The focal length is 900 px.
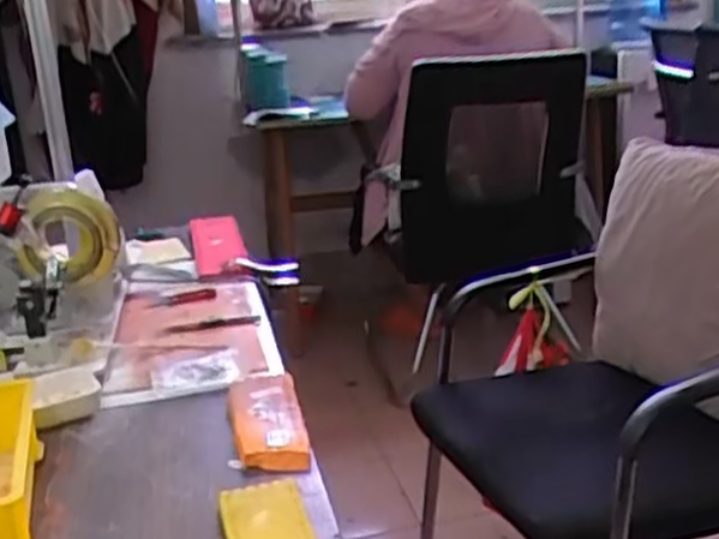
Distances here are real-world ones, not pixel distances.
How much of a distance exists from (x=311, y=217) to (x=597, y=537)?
1405mm

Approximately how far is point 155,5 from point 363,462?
3.639 ft

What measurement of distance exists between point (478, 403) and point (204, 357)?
513mm

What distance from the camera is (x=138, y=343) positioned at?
3.410 ft

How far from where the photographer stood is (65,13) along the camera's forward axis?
76.40 inches

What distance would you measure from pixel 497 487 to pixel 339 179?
1388mm

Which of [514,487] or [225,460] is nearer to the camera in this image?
[225,460]

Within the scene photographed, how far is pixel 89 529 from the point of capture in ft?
2.371

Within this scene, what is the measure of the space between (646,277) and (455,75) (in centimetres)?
48.0

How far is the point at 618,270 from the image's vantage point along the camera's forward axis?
1.511 meters

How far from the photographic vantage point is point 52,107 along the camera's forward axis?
1.153 meters

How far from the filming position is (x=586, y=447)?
125.2cm

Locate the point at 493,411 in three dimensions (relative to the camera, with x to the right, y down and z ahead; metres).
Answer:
(0.200, 0.211, 1.346)

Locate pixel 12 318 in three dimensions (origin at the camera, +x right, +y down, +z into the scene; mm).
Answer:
(-399, 57, 1031)

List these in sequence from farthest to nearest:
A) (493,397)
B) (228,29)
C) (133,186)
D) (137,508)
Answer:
(133,186)
(228,29)
(493,397)
(137,508)

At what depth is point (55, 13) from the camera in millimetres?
2025

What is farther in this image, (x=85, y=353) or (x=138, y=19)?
(x=138, y=19)

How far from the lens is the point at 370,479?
2.036 m

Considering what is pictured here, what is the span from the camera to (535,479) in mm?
1202

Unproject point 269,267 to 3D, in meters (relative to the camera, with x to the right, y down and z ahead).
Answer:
(-0.130, -0.003, 1.298)

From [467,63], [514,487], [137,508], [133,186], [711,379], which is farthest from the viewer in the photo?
[133,186]

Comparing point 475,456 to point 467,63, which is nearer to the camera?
point 475,456

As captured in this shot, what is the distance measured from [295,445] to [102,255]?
1.120 feet
